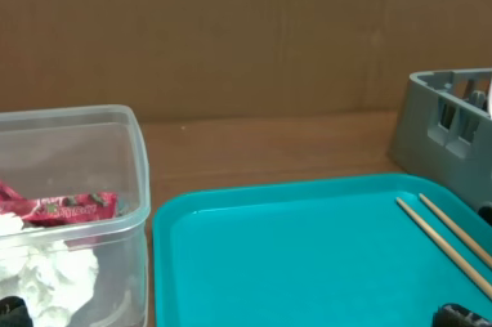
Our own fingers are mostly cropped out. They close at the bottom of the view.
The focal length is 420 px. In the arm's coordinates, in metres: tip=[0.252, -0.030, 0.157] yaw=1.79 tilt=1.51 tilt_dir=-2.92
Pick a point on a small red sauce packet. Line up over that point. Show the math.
Small red sauce packet: at (47, 211)
Going straight down, the gripper lands: below the image
Offset right in the image ≈ -0.148 m
Offset up in the image ≈ 0.215 m
Image right, in the arm's axes = (cos(yaw), sin(yaw)) = (cos(1.79), sin(1.79)) = (-0.217, 0.976)
Image up, in the arm's axes = (-sin(yaw), cos(yaw)) = (-0.976, -0.217)
Move = offset right × image right + offset up × image up = -0.148 × (-0.217, 0.976) + 0.215 × (-0.976, -0.217) = (-0.178, -0.191) m
Goal = tip + move = (0.252, -0.030) + (-0.178, -0.191) = (0.074, -0.221) m
Distance to move = √((-0.178)² + (-0.191)²) = 0.261 m
Lined up before moving (within 0.02 m)? 0.261 ≥ 0.02, so no
